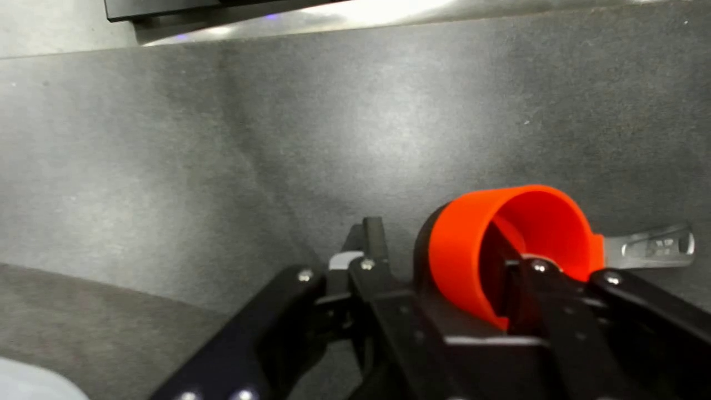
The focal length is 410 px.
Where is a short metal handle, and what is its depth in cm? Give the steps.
Location: (650, 248)
Endpoints: (648, 230), (651, 267)
Span in pixels = √((651 - 648)² + (267 - 230)²) = 37 px
Real span ≈ 1.7 cm
Distance from the camera = focal length · real span / span in pixels = 410 · 1.7 / 37 = 18.8 cm
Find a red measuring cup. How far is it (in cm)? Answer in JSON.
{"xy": [456, 245], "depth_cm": 14.9}
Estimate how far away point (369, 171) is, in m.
0.18
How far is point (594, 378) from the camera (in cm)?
7.3
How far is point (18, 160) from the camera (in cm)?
16.4
